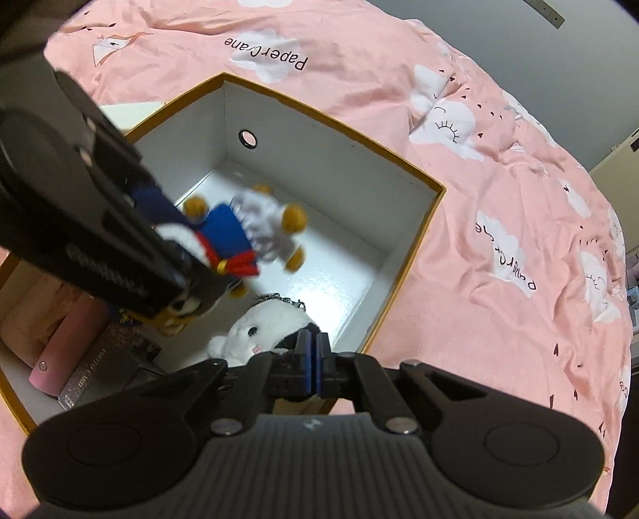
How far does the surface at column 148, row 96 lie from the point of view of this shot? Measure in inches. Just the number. 12.4
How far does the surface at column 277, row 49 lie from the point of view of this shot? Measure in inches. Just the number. 15.6
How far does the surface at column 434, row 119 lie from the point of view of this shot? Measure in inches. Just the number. 17.0
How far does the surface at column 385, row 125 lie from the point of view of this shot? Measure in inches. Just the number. 14.4
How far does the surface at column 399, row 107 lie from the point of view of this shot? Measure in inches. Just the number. 15.5
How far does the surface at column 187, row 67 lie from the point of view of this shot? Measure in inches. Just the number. 14.1
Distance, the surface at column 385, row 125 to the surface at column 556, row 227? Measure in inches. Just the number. 17.8
